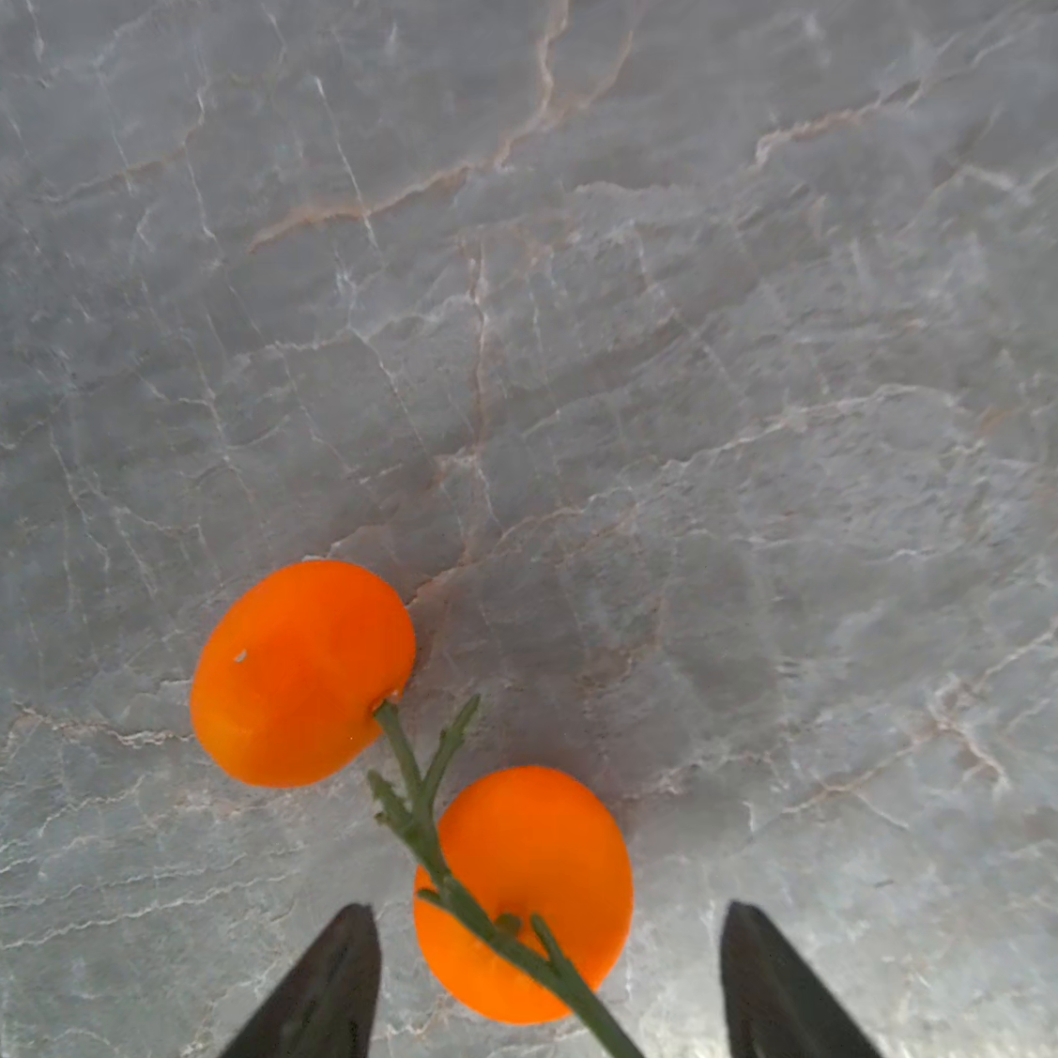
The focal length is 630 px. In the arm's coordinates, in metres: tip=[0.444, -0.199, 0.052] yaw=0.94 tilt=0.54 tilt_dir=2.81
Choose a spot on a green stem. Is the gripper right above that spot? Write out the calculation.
Green stem: at (492, 928)
Going straight down, the gripper lands at: (563, 888)
Gap right in the image ≈ -0.010 m
Gap up in the image ≈ -0.003 m
Image right, in the arm's axes = (cos(yaw), sin(yaw)) = (cos(0.94), sin(0.94)) = (0.590, 0.808)
Image up, in the arm's axes = (-sin(yaw), cos(yaw)) = (-0.808, 0.590)
Move = gap right × image right + gap up × image up = -0.010 × (0.590, 0.808) + (-0.003) × (-0.808, 0.590) = (-0.003, -0.010) m
Target = tip + move = (0.444, -0.199) + (-0.003, -0.010) = (0.441, -0.209) m
Distance to move = √((-0.003)² + (-0.010)²) = 0.010 m
Lined up (within 0.02 m)? 0.010 < 0.02, so yes
